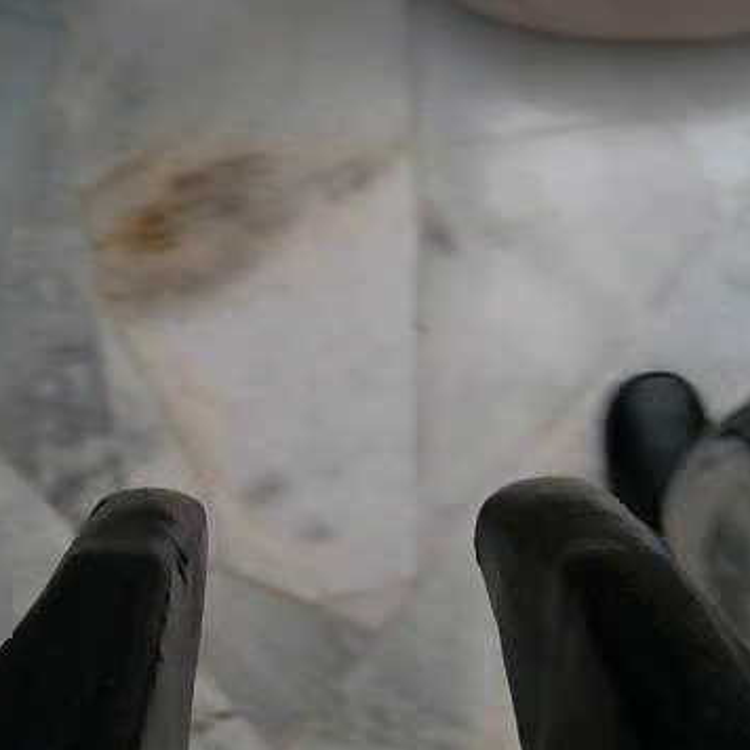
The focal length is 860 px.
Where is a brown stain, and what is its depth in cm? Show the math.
Location: (194, 222)
Edge pixels: (94, 244), (341, 201)
Apparent span = sqrt((341 - 94)^2 + (244 - 201)^2) = 251 px
Real span: about 18.8 cm
Depth = focal length * real span / apparent span = 860 * 18.8 / 251 = 64.4 cm
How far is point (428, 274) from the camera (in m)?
0.597
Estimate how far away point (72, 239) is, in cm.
64.8
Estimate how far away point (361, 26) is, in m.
0.589
